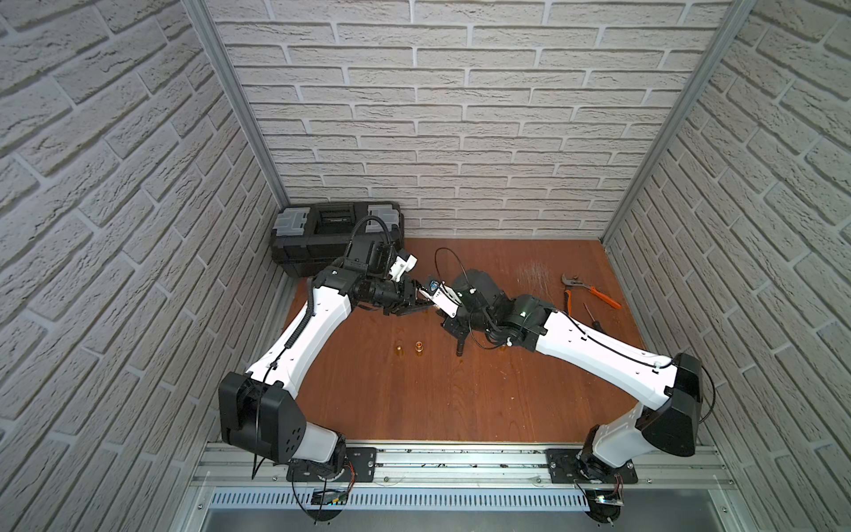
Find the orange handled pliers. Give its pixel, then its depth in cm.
(567, 283), 108.9 cm
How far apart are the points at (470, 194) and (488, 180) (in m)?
0.079
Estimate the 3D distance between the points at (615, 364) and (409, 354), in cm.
59.8
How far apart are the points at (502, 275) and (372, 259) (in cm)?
59.8
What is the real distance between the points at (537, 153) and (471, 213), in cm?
30.3
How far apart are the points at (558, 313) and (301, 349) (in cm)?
39.6
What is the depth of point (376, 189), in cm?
111.0
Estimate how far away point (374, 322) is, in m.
0.999
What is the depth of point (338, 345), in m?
0.956
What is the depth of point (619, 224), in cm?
117.7
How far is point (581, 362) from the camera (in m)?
0.480
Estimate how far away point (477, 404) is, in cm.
84.9
